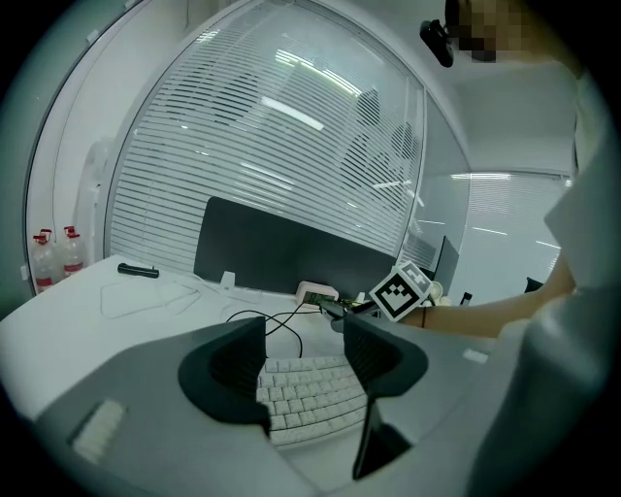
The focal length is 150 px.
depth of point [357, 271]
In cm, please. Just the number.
57.9

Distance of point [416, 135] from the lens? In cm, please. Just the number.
68.2

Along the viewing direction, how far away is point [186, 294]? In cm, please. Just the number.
29.5

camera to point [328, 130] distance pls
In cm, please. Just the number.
47.4

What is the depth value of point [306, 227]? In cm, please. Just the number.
45.0

